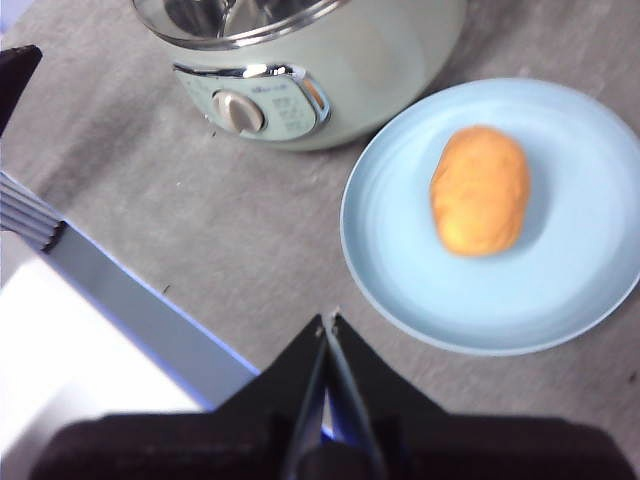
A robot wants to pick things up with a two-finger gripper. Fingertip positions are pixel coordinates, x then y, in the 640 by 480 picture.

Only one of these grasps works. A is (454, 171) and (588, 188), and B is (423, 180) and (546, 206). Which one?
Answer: B

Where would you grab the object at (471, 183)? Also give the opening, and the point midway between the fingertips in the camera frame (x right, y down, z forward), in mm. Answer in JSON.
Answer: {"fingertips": [[420, 188], [546, 209]], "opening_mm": 82, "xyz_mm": [102, -27, 303]}

